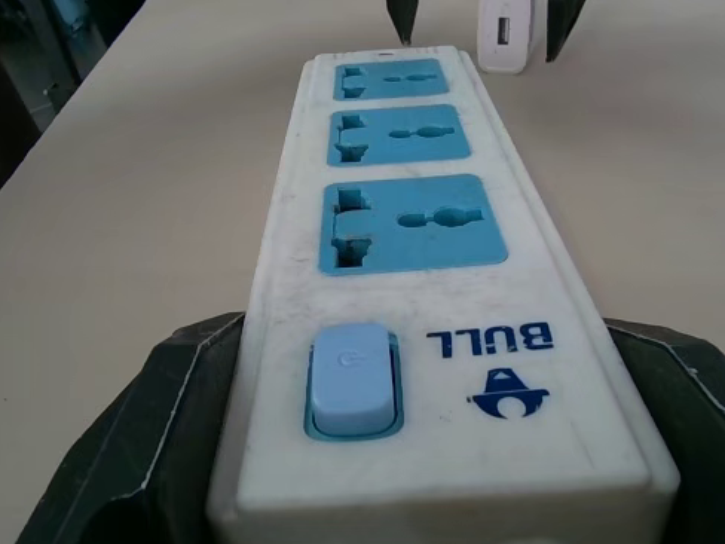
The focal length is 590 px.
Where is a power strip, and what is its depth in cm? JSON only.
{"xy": [437, 419], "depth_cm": 7.3}
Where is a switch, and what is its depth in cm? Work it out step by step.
Position in the image: (352, 367)
Edge pixels: (311, 382), (393, 377)
Span in pixels = √((393 − 311)² + (382 − 377)²) = 82 px
Actual span ≈ 1.0 cm
Distance = focal length × actual span / span in pixels = 590 × 1.0 / 82 = 7.2 cm
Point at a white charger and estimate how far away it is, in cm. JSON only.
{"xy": [510, 30], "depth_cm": 25.1}
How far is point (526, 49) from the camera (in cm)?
25.5
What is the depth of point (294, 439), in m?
0.072
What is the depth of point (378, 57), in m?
0.193
